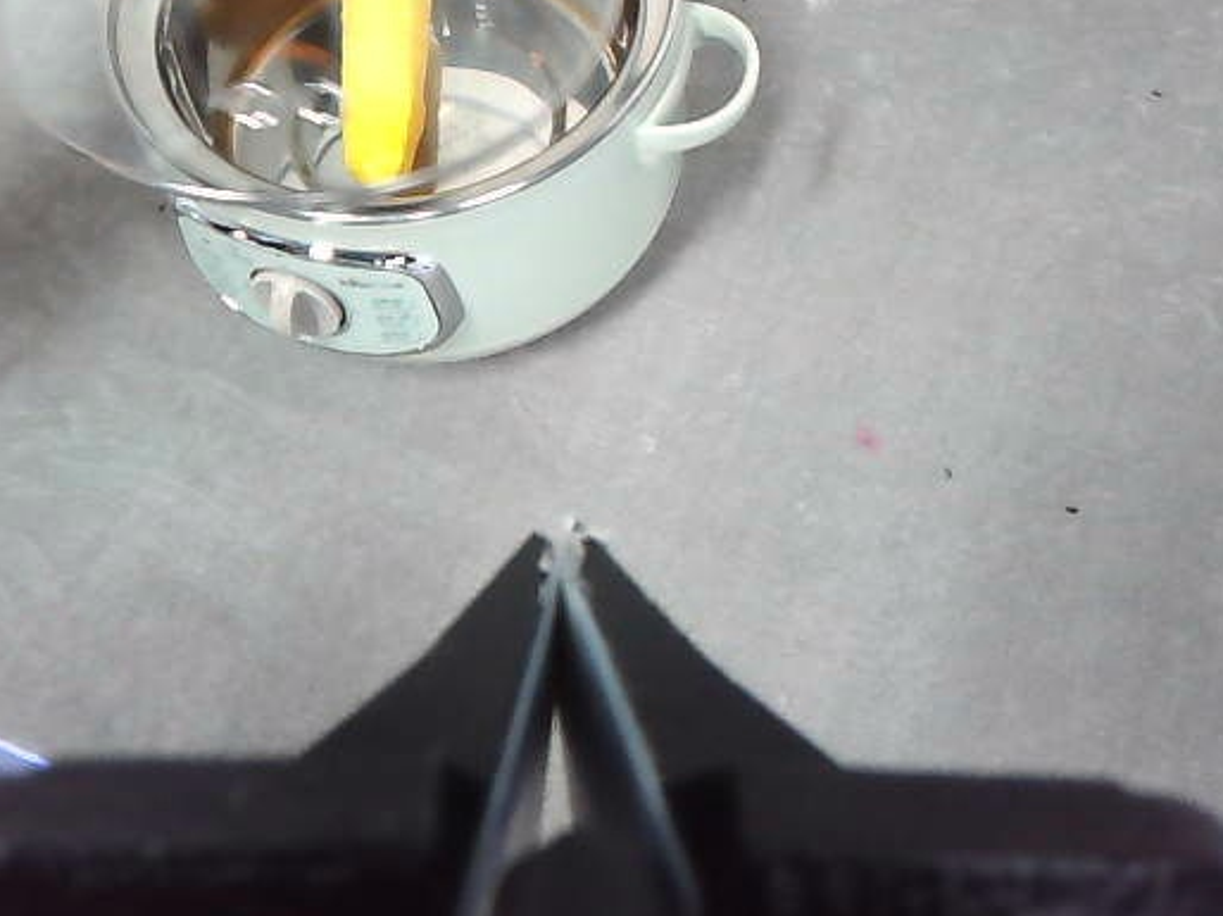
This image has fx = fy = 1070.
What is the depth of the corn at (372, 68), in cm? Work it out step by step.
Actual size ≈ 3.9 cm
Edges: (341, 68), (429, 68)
Apparent size = 429 - 341 = 88 px
Distance = focal length * actual size / apparent size = 1070 * 3.9 / 88 = 47.4 cm
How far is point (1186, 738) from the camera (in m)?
0.423
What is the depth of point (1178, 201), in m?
0.531
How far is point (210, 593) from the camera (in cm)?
47.0
